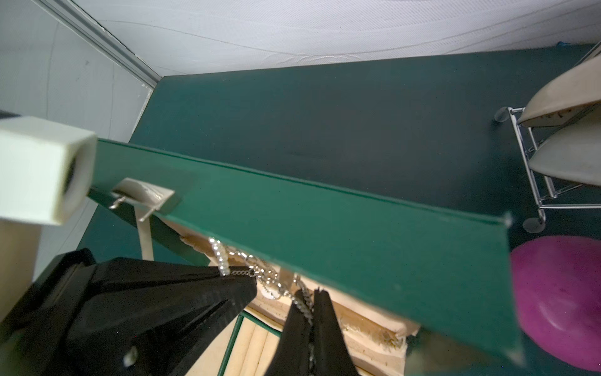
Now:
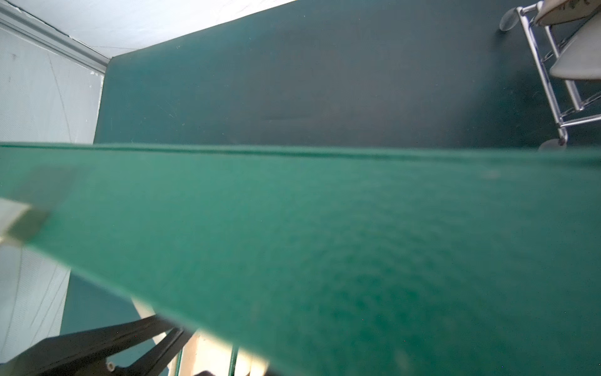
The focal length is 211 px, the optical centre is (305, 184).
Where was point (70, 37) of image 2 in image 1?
[136, 55]
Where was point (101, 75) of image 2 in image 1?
[150, 89]
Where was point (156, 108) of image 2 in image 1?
[193, 125]
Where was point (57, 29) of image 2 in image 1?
[127, 48]
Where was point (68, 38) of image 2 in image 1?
[133, 56]
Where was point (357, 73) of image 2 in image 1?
[373, 130]
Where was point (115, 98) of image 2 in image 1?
[158, 110]
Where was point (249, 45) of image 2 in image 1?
[284, 90]
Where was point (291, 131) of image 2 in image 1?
[309, 167]
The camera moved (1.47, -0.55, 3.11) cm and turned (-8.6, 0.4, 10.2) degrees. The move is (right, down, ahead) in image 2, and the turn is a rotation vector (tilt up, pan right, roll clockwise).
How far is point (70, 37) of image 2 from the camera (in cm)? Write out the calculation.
In image 1: (136, 55)
Lens distortion: small, but non-square pixels can throw off triangulation
Depth by eye: about 42.5 cm
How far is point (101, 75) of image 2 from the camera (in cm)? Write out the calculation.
In image 1: (150, 89)
Lens distortion: small, but non-square pixels can throw off triangulation
Depth by eye: about 48.3 cm
